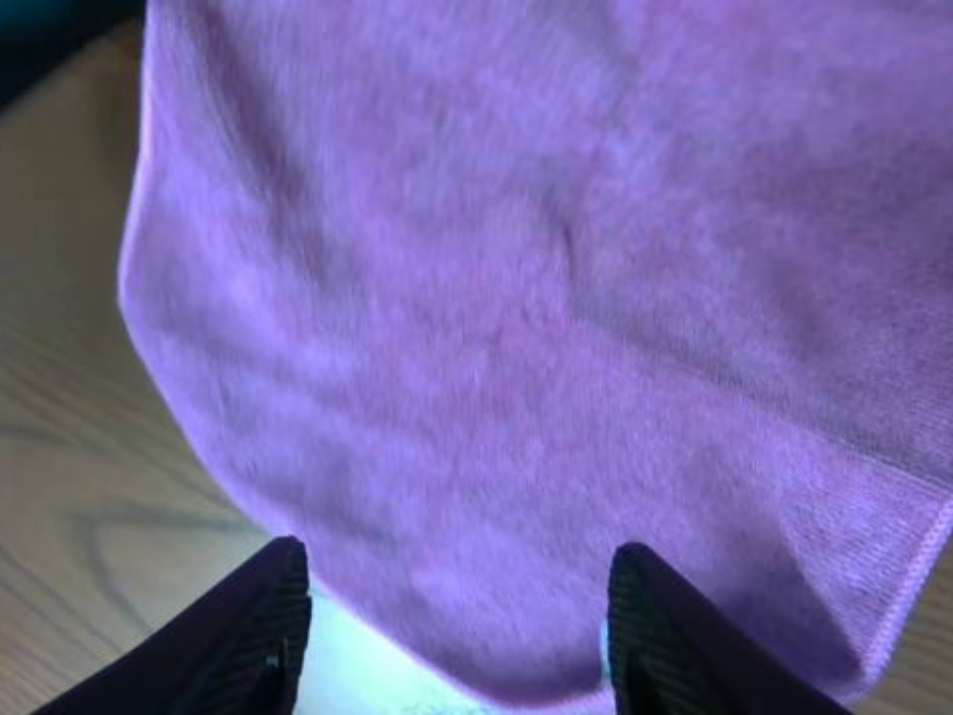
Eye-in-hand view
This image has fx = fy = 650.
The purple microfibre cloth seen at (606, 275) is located 16 cm from the end effector's fingertips.
